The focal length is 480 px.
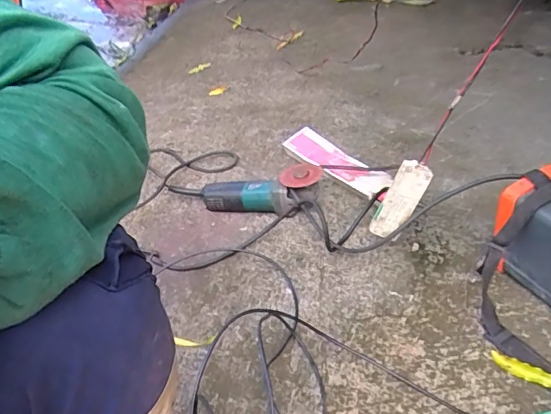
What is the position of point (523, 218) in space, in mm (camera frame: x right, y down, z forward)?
(357, 16, 717)

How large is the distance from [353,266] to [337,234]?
0.095 m

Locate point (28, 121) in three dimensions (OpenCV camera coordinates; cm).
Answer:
(-11.6, -4.0, 22.0)

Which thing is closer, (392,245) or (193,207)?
(392,245)

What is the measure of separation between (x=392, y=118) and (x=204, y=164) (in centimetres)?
52.1

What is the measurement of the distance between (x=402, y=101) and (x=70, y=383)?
1311 millimetres

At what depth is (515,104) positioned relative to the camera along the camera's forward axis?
4.310 ft

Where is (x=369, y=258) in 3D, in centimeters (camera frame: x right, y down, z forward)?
(17.0, 9.2, 88.3)

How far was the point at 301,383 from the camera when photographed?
707 mm

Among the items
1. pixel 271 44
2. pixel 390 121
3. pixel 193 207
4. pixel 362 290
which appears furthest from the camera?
pixel 271 44

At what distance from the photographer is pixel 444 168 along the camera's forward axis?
3.561ft

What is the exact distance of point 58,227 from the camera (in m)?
0.201

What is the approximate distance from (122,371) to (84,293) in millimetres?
42

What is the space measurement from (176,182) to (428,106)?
721mm

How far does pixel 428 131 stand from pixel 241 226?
55.9 cm

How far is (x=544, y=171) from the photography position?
2.438 ft

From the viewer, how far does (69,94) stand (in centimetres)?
24.3

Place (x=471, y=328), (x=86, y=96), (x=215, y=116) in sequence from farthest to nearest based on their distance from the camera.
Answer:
1. (x=215, y=116)
2. (x=471, y=328)
3. (x=86, y=96)

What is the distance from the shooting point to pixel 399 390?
682mm

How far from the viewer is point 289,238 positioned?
968 millimetres

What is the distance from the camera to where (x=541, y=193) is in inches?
27.63

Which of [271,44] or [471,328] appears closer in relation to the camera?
[471,328]

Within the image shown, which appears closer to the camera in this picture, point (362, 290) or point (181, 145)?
point (362, 290)
